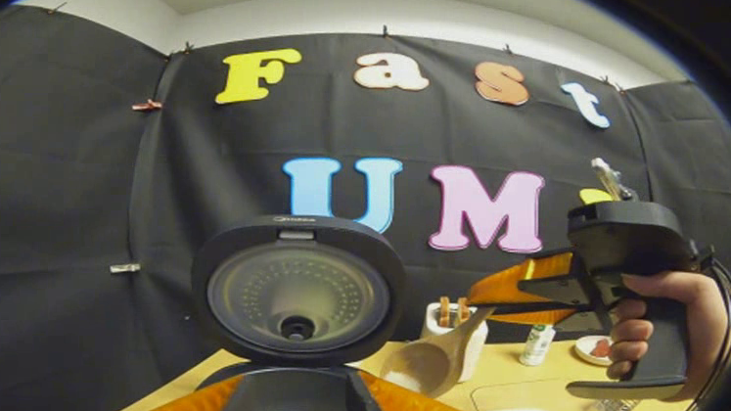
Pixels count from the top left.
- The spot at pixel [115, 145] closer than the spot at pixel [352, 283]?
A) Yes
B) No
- B)
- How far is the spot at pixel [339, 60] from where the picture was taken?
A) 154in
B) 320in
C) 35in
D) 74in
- C)
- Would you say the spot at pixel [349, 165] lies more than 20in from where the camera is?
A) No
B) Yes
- B)
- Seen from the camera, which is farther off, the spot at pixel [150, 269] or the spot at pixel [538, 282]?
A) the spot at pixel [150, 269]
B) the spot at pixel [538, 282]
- A)
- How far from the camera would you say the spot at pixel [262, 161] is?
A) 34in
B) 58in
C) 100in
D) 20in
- A)
